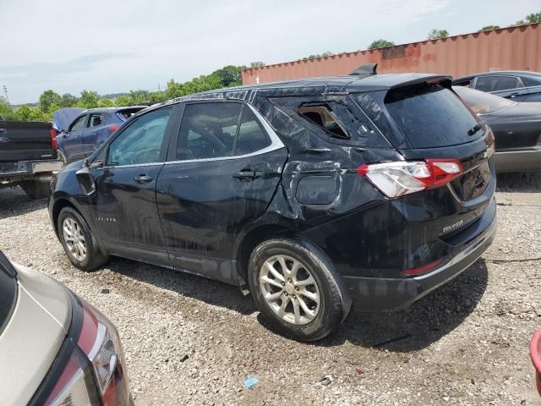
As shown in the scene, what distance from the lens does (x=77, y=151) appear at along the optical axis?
11.2 metres

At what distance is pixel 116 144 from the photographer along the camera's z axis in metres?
4.27

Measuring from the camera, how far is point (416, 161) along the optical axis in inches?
101

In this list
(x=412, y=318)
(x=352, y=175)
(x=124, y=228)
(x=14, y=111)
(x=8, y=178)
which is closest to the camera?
(x=352, y=175)

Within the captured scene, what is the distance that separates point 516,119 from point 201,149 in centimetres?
462

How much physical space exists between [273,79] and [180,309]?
1684 cm

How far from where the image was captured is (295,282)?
2.97m

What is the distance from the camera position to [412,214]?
8.30ft

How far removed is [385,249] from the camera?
260cm

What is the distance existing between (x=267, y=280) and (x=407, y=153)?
50.4 inches

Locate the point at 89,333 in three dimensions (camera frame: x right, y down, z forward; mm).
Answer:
(-638, 460, 1562)

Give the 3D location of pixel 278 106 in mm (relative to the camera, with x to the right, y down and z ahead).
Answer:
(56, -669, 3070)

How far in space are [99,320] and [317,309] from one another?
60.6 inches

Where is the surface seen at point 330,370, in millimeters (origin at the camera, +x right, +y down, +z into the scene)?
(379, 1053, 2785)

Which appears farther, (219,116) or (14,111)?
(14,111)

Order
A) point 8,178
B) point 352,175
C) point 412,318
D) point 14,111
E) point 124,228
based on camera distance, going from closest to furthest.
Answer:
point 352,175
point 412,318
point 124,228
point 8,178
point 14,111

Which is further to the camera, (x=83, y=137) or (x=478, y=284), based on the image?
(x=83, y=137)

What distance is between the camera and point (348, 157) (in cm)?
269

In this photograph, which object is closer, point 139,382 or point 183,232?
point 139,382

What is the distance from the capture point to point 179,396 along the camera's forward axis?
8.95 feet

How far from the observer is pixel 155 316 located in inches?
145

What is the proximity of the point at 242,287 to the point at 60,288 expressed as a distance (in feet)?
5.75

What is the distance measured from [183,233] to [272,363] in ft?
4.11
